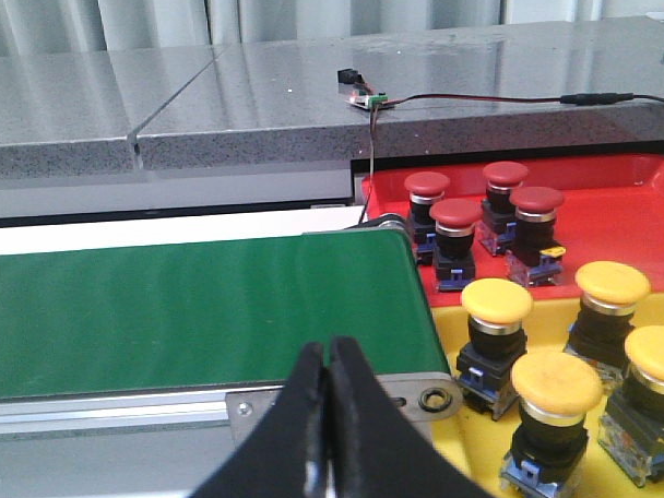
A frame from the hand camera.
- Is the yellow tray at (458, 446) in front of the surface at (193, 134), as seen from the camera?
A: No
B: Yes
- B
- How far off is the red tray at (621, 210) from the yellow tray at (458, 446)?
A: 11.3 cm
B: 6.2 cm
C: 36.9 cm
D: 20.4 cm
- C
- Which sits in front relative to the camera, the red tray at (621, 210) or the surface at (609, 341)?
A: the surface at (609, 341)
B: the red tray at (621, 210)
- A
